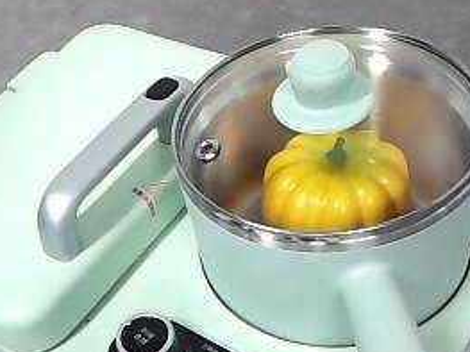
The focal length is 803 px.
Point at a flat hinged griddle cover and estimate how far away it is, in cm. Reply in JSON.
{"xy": [6, 227], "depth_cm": 49.2}
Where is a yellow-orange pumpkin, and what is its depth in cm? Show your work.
Location: (336, 182)
Endpoints: (263, 180), (410, 180)
Apparent size = 410 − 263 = 147 px
Actual size ≈ 7.8 cm
Depth = focal length × actual size / apparent size = 803 × 7.8 / 147 = 42.6 cm
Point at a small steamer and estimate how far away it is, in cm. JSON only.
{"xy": [318, 276], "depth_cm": 38.6}
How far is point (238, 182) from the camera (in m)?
0.48
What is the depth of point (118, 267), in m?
0.48
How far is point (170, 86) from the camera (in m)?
0.49
